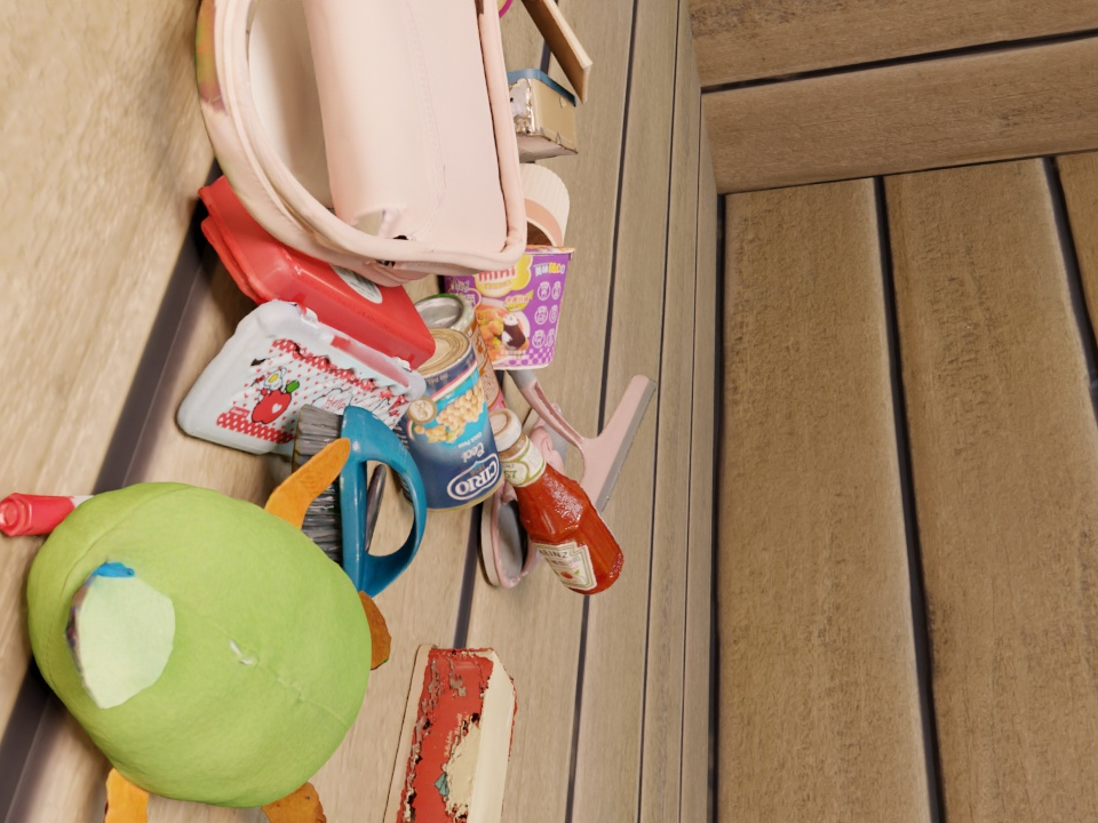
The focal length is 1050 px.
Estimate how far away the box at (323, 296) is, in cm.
59.2
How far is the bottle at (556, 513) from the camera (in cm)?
84.8
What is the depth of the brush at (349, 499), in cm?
57.5
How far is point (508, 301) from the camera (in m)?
0.81
